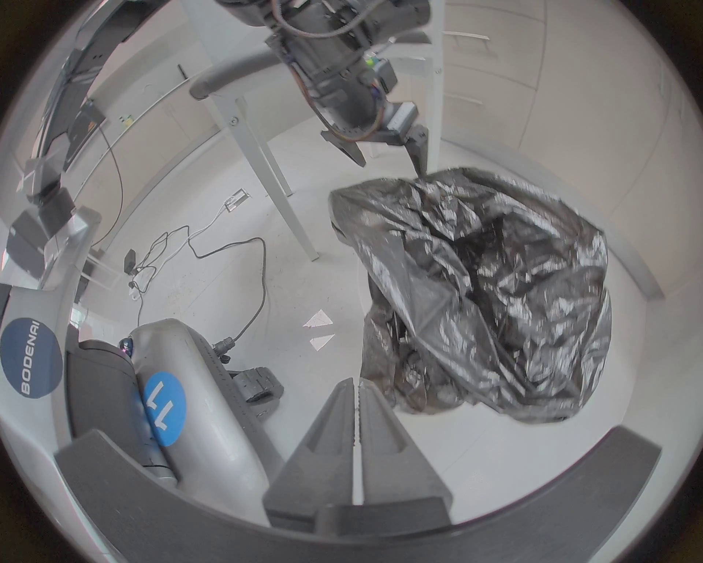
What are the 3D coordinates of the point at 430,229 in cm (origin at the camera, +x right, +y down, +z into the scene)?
(9.3, -6.2, 20.9)

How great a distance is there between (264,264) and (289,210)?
252mm

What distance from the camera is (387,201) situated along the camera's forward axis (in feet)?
0.62

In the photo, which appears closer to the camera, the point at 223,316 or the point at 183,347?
the point at 183,347

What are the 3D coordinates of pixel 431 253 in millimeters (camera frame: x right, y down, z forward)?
(74, -26, 167)

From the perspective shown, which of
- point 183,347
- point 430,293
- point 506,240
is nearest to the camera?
point 430,293

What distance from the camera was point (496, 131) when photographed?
0.44m

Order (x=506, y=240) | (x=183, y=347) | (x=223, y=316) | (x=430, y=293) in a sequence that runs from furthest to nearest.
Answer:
(x=223, y=316), (x=183, y=347), (x=506, y=240), (x=430, y=293)

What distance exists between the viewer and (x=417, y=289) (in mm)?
138

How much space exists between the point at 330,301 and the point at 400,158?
24.10 inches

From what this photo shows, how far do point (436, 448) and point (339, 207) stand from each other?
1.464 feet

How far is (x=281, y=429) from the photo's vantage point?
1.116 ft

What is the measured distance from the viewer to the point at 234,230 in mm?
651

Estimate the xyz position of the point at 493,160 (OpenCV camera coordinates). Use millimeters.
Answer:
(569, -482, 565)

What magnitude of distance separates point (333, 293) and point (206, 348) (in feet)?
0.96

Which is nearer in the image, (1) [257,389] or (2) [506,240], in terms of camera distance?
(2) [506,240]

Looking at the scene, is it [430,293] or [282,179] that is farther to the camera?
[282,179]

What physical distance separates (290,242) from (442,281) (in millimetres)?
498

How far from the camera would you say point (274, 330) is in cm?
44.5

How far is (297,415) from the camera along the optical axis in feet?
1.15

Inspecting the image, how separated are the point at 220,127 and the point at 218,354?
272.6 centimetres

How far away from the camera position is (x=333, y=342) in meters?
0.41

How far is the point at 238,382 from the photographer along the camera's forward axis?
27.8 centimetres
